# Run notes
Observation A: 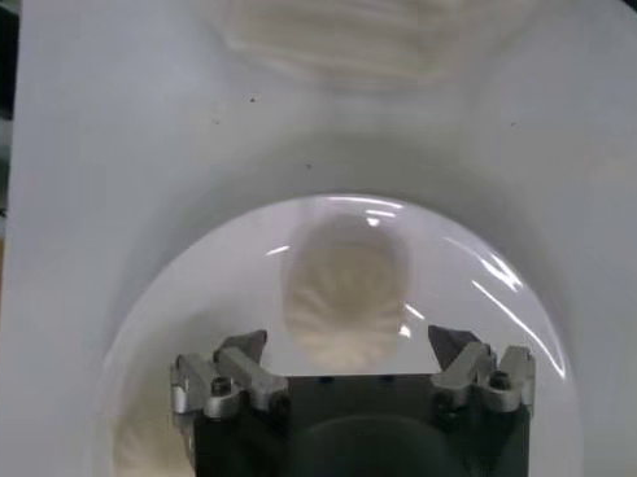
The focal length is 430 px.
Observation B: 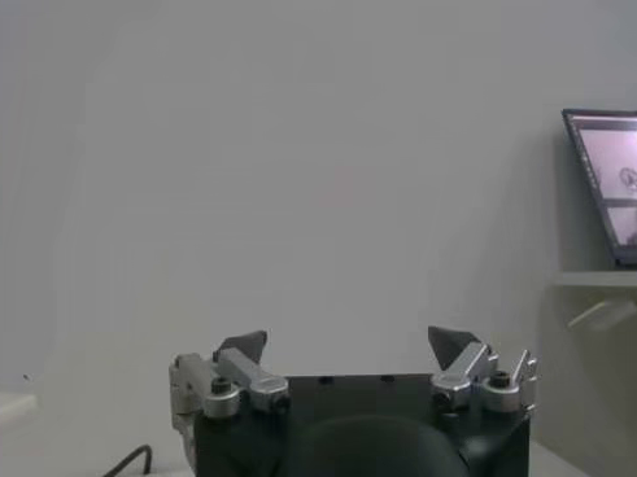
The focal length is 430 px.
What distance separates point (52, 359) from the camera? 21.6 inches
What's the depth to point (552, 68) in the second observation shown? 25.0 inches
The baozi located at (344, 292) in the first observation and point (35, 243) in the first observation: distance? 8.5 inches
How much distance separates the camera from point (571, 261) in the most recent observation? 24.3 inches
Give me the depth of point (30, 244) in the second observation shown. 21.8 inches
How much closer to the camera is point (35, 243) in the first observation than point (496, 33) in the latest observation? 12.8 inches
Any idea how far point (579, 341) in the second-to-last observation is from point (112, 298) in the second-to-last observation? 13.3 inches
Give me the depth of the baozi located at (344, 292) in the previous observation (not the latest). 10.7 inches
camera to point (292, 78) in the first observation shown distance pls 12.2 inches
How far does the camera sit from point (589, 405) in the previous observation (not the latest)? 11.9 inches
